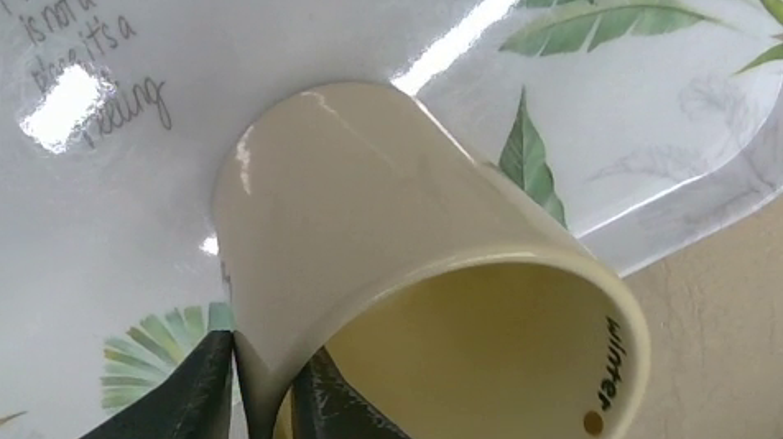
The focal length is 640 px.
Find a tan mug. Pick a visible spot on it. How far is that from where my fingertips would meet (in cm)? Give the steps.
Where the fingertips would meet: at (262, 343), depth ≈ 14.8 cm
Tan mug: at (379, 245), depth ≈ 12.2 cm
Ahead = object depth - fingertip depth = 12.2 - 14.8 = -2.6 cm
Right of the fingertips ≈ 2.4 cm
Down from the fingertips ≈ -2.3 cm
Straight-line distance = sqrt(ahead^2 + right^2 + down^2) = sqrt((-2.6)^2 + 2.4^2 + (-2.3)^2) = 4.2 cm
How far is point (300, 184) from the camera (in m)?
0.150
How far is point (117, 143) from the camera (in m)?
0.184
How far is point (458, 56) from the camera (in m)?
0.190
